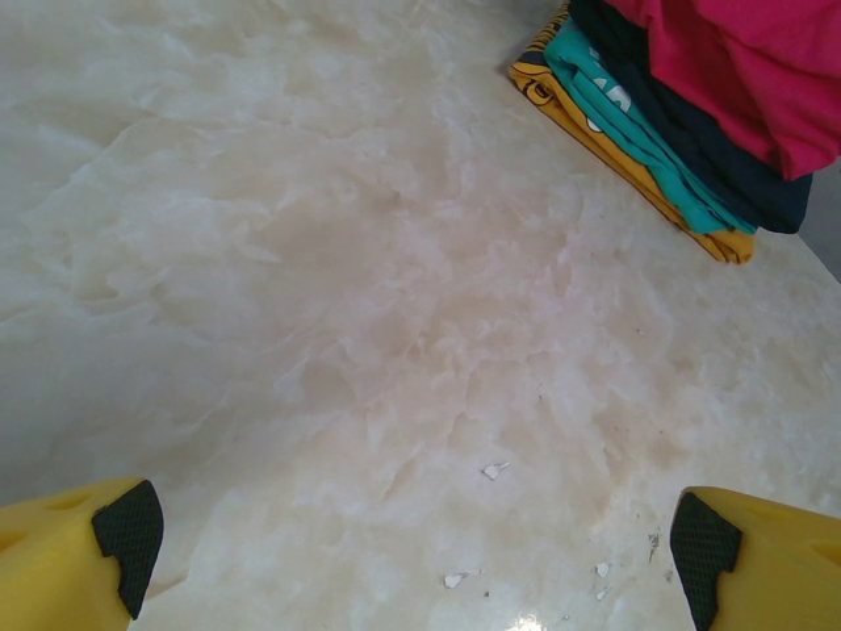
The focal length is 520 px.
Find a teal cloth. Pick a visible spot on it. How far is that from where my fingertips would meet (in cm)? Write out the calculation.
Where the fingertips would meet: pixel (416, 508), depth ≈ 9.4 cm
Teal cloth: pixel (606, 104), depth ≈ 36.5 cm
Ahead = object depth − fingertip depth = 36.5 − 9.4 = 27.1 cm
Right of the fingertips ≈ 13.7 cm
Down from the fingertips ≈ -18.7 cm
Total distance = √(ahead² + right² + down²) = √(27.1² + 13.7² + (-18.7)²) = 35.7 cm
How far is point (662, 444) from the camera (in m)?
0.30
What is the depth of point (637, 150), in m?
0.38
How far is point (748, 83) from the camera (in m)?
0.32
